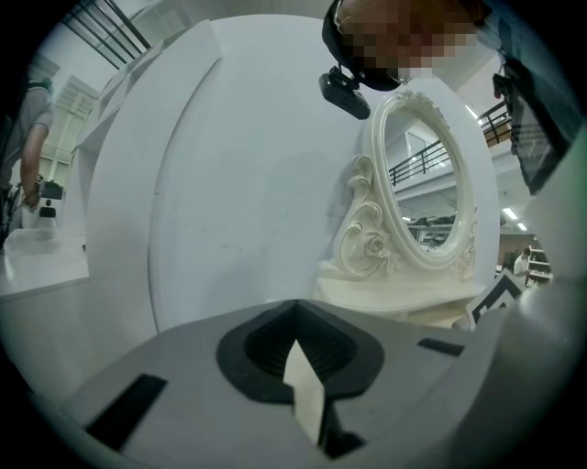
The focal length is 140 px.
Let me know the depth of pixel <189, 312>. A rough figure will do.

about 426 millimeters

Would you say pixel <295, 321> or pixel <187, 135> is farther from the camera?

pixel <187, 135>

Report the depth value at pixel <343, 252>. A rough figure will do.

about 309 millimeters

What's the 3D distance pixel <189, 312> to pixel <298, 151>? A rough figure will do.

about 701 millimeters

